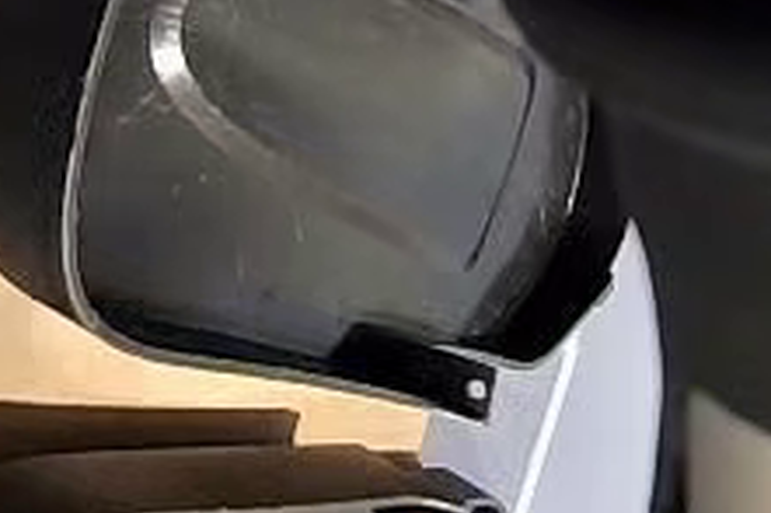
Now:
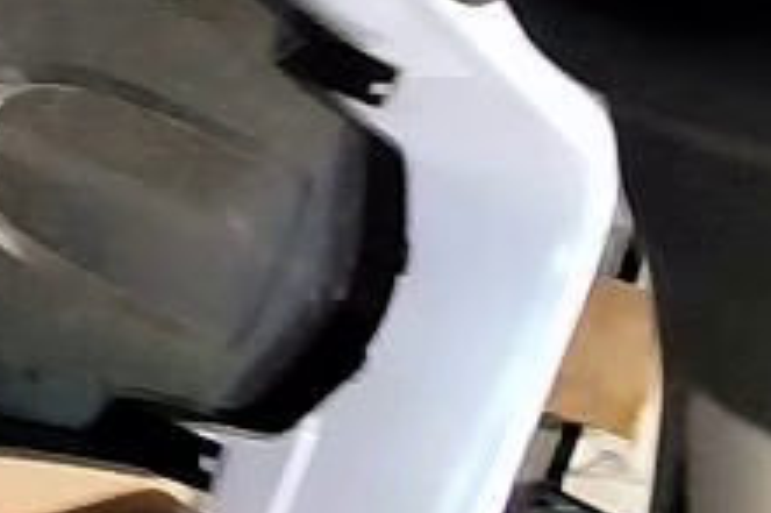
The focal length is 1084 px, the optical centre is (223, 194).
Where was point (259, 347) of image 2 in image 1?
[495, 269]
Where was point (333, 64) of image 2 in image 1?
out of view
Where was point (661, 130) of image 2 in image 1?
on the gripper
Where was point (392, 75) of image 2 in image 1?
out of view
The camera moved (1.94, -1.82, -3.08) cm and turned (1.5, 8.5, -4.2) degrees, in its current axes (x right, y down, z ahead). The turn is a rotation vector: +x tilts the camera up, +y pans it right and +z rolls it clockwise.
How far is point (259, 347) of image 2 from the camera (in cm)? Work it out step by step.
Same point in image 1: (495, 269)
Lens distortion: small
Corrected for the turn = (495, 269) rotated by (-1.5, -8.5, 4.2) degrees = (323, 309)
Parallax in x = 323 - 259 = 64 px
Pixels from centre = 323 - 223 = 100 px
Depth = (focal length * move right - pixels from centre * move ahead) / parallax = (1084 * 1.94 - 100 * (-3.08)) / 64 = (2102.96 - (-308)) / 64 = 2410.96 / 64 = 37.7 cm
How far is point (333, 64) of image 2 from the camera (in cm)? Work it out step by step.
Same point in image 1: out of view, so can't triangulate
Depth ~ 34.7 cm
